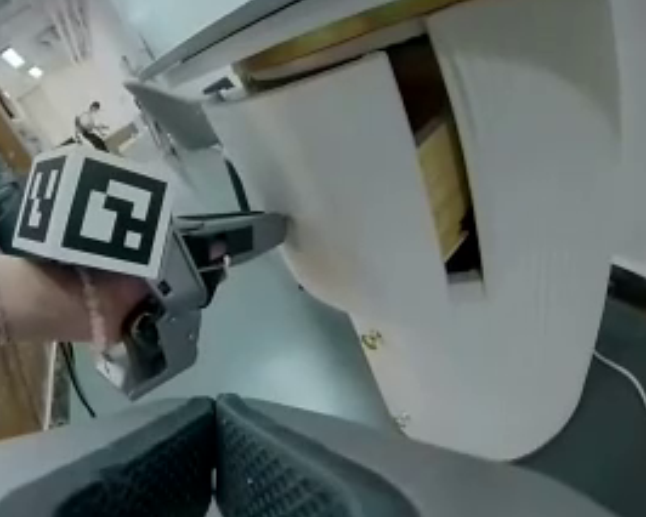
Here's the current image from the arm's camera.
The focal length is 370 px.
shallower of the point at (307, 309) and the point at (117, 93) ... The point at (307, 309).
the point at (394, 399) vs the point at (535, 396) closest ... The point at (535, 396).
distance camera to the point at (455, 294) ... 35.8 cm.
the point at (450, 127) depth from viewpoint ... 26.8 cm.
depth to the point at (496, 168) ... 26.4 cm.
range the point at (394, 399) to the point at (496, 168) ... 45.2 cm.
